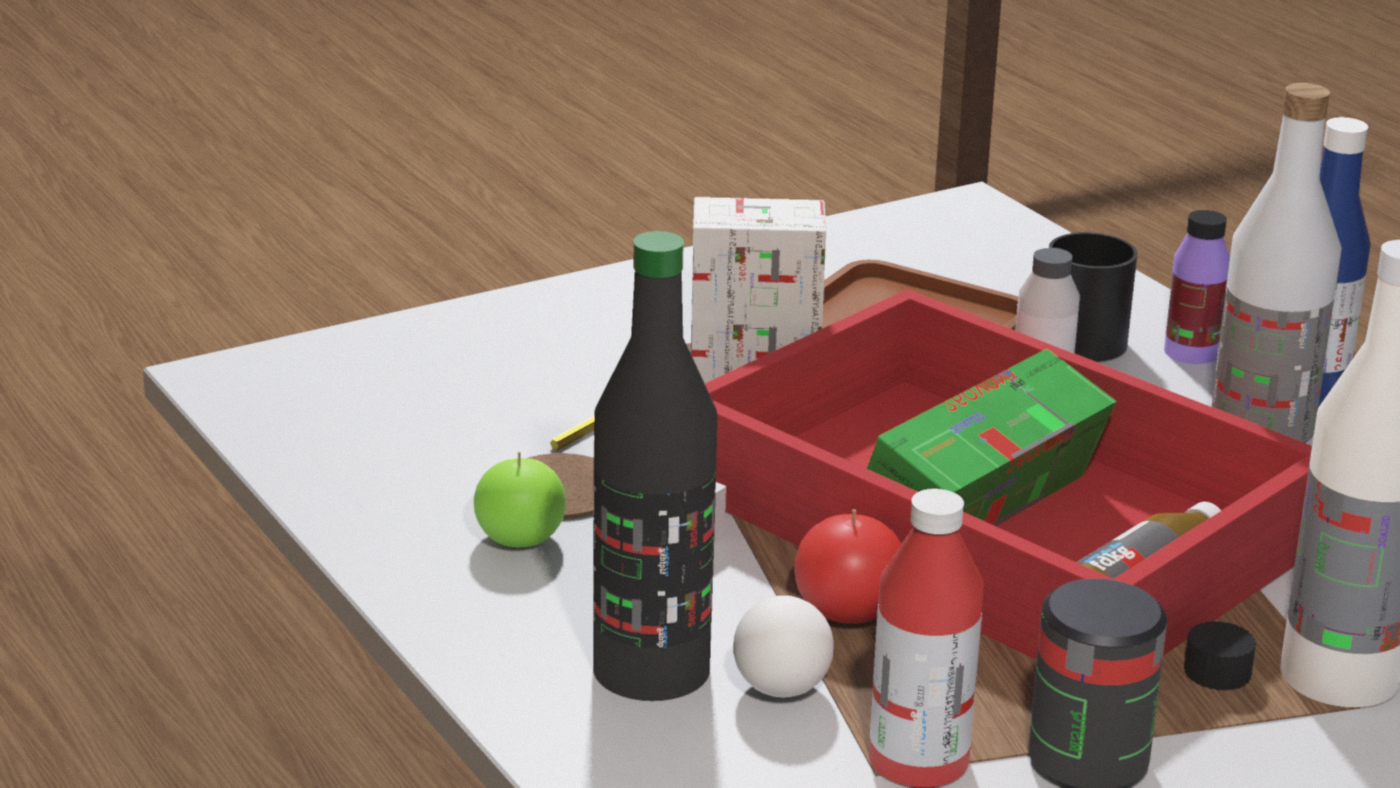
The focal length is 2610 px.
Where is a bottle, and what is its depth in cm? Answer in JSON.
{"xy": [1198, 290], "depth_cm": 207.0}
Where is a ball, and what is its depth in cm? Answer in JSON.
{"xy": [783, 646], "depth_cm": 162.1}
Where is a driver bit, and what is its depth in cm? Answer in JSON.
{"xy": [572, 434], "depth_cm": 195.3}
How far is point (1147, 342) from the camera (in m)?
2.133
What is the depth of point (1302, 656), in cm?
166.4
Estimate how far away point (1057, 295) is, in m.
2.012
